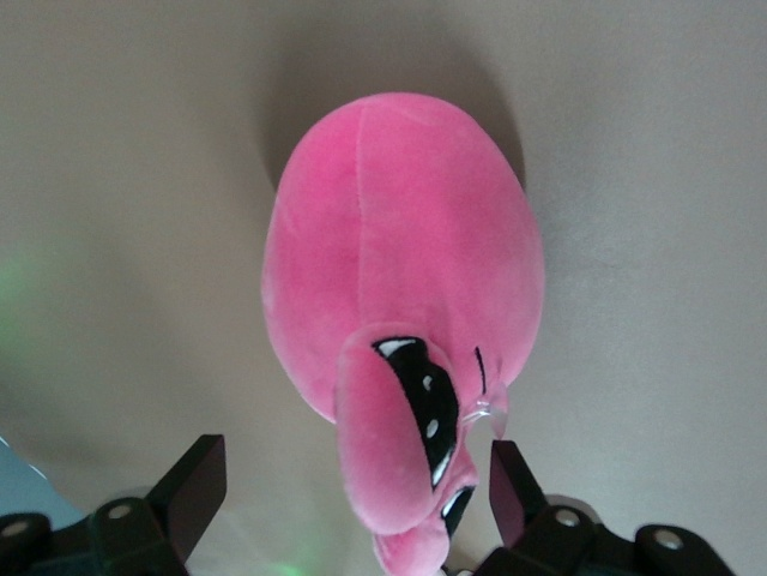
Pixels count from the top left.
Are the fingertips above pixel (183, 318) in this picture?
No

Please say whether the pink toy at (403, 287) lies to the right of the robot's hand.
Yes

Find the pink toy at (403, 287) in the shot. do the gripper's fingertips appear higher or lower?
Lower

